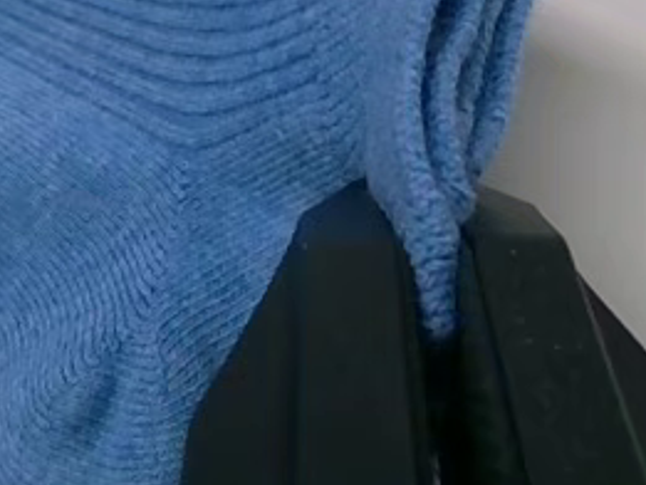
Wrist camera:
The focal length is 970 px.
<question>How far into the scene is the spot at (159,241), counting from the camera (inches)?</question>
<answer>Close to 4.3 in.</answer>
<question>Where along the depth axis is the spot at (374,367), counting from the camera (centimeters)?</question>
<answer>6.5 cm.</answer>
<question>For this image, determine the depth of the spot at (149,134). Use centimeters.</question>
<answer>Close to 11.8 cm.</answer>
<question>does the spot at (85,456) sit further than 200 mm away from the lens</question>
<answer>no</answer>
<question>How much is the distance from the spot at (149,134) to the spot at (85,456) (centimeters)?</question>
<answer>roughly 3.9 cm</answer>
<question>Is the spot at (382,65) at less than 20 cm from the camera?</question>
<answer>yes</answer>
